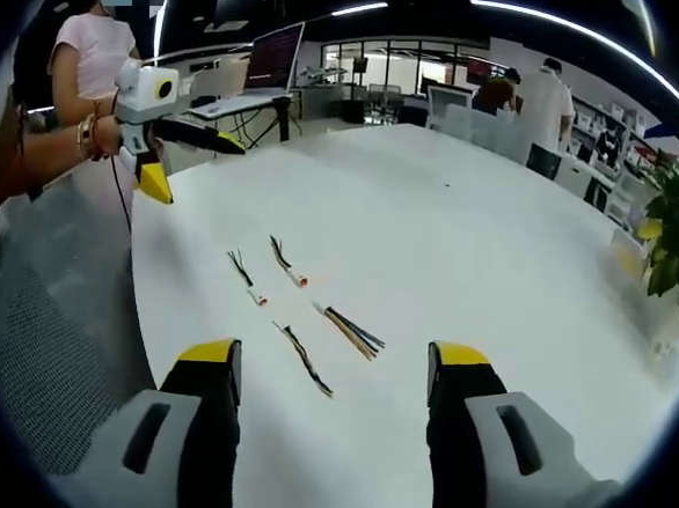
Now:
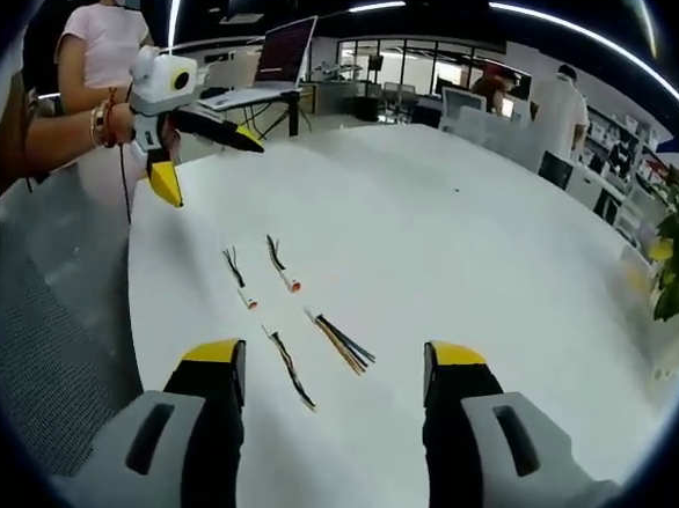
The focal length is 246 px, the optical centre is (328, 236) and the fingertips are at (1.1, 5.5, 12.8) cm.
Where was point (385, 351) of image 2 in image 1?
[392, 338]
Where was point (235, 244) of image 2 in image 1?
[240, 246]
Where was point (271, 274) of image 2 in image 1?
[278, 272]
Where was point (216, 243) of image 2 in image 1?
[217, 246]
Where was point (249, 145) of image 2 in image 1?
[233, 148]
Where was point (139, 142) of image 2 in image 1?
[128, 148]
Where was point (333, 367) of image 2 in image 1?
[345, 354]
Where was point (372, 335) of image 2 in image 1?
[378, 324]
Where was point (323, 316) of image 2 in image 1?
[332, 308]
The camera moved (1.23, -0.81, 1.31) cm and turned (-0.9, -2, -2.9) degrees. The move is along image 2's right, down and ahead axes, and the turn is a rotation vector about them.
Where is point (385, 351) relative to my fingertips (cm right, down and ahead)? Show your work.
Same point in image 1: (392, 338)
Lens distortion: too large to triangulate
Depth: about 19.8 cm
Right of the camera: about 5.0 cm
Down from the camera: about 10.3 cm
Offset = (right, down, depth) - fingertips = (5.0, 10.3, 19.8) - (1.1, 5.5, 12.8) = (3.9, 4.8, 7.0) cm
Between the fingers? no
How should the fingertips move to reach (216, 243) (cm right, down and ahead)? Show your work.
Same point in image 1: (217, 246)
Lens distortion: too large to triangulate
Depth: about 30.5 cm
Right of the camera: about -15.1 cm
Down from the camera: about 1.0 cm
Offset = (right, down, depth) - fingertips = (-15.1, 1.0, 30.5) - (1.1, 5.5, 12.8) = (-16.2, -4.5, 17.7) cm
Between the fingers? no
